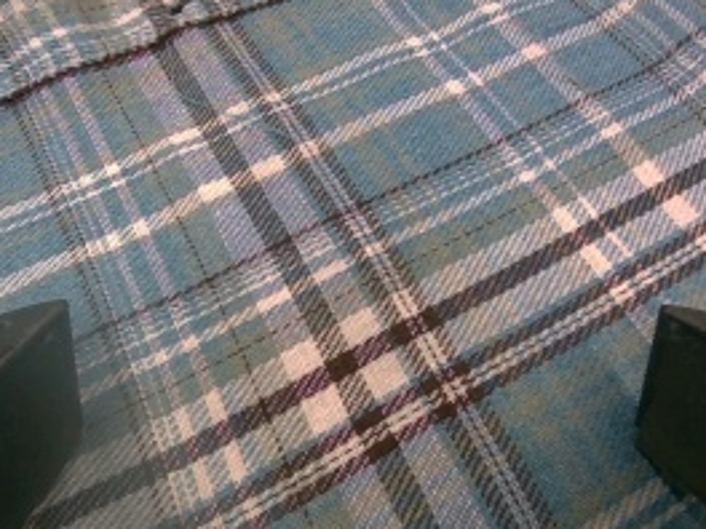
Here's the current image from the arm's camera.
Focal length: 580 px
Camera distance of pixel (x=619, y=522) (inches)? Around 3.5 in
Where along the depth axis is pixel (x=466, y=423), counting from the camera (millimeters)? Around 94 mm
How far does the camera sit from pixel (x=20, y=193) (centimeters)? Around 11.0 cm
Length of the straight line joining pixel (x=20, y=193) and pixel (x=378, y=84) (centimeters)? Around 7.7 cm
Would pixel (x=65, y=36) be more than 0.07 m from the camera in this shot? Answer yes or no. Yes
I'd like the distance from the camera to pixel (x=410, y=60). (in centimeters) Around 13.2 cm
